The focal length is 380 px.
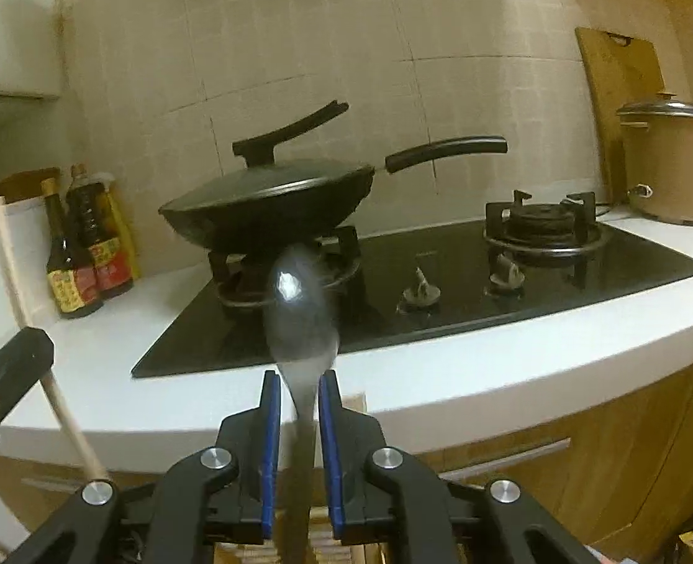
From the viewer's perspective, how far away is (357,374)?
309 millimetres

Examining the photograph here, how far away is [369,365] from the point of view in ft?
1.052

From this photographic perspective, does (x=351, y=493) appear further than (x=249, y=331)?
No

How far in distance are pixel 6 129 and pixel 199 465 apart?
1.130 metres

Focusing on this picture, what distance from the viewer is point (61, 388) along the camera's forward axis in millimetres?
341

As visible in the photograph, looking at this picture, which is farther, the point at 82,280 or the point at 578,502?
the point at 82,280

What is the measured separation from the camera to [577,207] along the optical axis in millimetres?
469

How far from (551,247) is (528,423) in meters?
0.301

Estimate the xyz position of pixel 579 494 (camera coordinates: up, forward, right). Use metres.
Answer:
(-0.244, 0.341, 0.287)

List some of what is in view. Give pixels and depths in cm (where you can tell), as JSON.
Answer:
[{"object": "metal spoon", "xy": [300, 300], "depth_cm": 14.0}, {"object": "chopsticks", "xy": [13, 278]}]

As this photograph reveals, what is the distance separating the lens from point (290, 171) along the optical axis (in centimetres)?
46.3

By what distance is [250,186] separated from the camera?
429 millimetres

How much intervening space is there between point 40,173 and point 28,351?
2.635 feet

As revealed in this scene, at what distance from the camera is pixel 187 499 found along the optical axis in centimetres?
6.1

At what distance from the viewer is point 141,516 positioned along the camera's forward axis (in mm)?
58

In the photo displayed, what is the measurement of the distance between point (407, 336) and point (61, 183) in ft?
2.860

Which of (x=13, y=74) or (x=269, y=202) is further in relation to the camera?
(x=13, y=74)

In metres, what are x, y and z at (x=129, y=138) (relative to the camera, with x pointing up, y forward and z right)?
(0.336, 0.729, -0.487)
